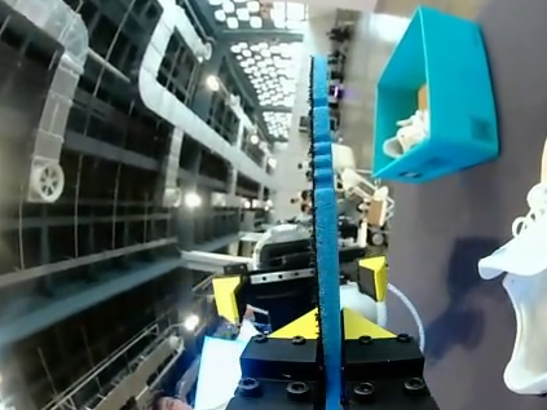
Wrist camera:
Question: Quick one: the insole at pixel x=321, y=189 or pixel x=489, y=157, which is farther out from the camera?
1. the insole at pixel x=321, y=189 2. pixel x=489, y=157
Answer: 2

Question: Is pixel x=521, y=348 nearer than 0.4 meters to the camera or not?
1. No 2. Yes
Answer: 2

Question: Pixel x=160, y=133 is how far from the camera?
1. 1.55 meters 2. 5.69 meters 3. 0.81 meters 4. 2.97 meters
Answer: 2

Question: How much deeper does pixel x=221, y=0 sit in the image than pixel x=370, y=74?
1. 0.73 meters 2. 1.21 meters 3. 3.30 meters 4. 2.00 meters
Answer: 1

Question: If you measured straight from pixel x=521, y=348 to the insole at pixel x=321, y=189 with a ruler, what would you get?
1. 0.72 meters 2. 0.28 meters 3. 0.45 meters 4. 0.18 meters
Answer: 2

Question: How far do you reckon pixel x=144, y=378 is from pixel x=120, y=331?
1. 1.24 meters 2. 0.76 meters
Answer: 1

